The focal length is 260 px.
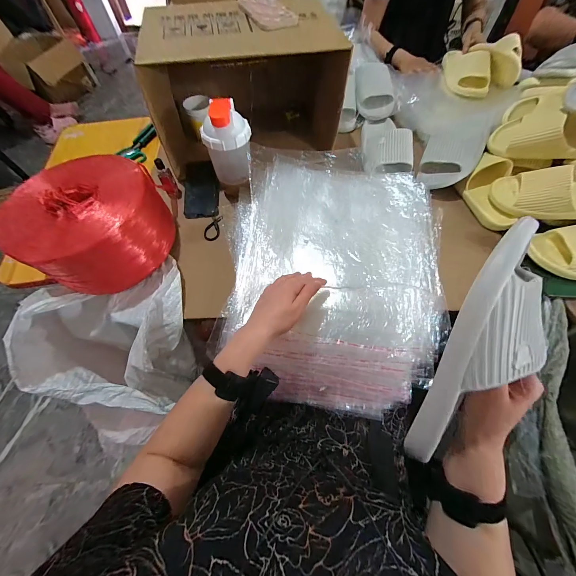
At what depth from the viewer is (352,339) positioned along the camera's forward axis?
444 millimetres

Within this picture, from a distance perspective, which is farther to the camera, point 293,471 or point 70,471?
point 70,471

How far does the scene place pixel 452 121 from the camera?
0.716 m

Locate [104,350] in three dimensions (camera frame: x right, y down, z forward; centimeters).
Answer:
(-46.2, 15.6, 66.0)

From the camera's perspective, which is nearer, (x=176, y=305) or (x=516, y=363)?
(x=516, y=363)

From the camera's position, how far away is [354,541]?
204 millimetres

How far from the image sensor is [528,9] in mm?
1223

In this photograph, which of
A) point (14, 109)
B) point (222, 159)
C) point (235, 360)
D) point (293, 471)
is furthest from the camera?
point (14, 109)

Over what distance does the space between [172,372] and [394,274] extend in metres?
0.494

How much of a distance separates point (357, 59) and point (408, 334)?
0.816 m

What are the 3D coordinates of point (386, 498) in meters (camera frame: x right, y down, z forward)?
(0.092, 0.196, 0.245)

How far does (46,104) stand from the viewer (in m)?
1.890

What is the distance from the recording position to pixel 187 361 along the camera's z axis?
1.902 ft

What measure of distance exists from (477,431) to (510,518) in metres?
0.437

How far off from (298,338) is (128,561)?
12.23 inches

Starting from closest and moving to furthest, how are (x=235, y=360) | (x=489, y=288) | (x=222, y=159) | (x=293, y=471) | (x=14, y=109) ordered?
(x=489, y=288), (x=293, y=471), (x=235, y=360), (x=222, y=159), (x=14, y=109)

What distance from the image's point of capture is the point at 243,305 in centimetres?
47.1

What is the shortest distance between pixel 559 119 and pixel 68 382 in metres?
1.140

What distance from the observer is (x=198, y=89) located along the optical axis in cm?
78.8

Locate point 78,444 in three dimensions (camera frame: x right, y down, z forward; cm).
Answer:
(-79.0, 59.0, 99.3)

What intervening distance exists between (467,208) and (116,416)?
966 millimetres

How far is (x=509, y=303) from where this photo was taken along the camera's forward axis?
205 mm

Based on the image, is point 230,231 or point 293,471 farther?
point 230,231
